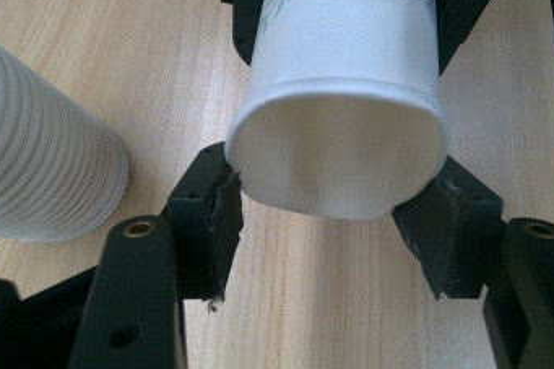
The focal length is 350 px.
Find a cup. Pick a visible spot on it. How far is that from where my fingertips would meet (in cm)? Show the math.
Where the fingertips would meet: at (328, 180), depth ≈ 11.2 cm
Cup: at (337, 145), depth ≈ 8.1 cm
Forward = object depth − fingertip depth = 8.1 − 11.2 = -3.1 cm
Right of the fingertips ≈ -0.1 cm
Down from the fingertips ≈ -0.8 cm
Distance = √(forward² + right² + down²) = √((-3.1)² + (-0.1)² + (-0.8)²) = 3.2 cm
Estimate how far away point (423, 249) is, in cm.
9.2
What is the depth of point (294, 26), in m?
0.075
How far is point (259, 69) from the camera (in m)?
0.078
